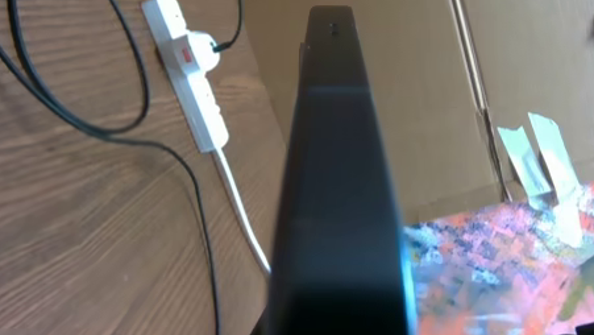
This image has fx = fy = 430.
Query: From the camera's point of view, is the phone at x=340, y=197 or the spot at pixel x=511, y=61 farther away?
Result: That's the spot at pixel x=511, y=61.
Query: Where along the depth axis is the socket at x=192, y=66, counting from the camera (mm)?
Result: It's 532 mm away.
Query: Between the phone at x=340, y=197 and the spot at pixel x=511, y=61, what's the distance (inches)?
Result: About 36.7 in, straight-line.
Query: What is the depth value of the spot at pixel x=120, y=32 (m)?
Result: 0.477 m, roughly.
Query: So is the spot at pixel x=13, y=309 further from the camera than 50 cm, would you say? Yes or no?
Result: No
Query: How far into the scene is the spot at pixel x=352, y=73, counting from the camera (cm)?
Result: It's roughly 8.6 cm from the lens.
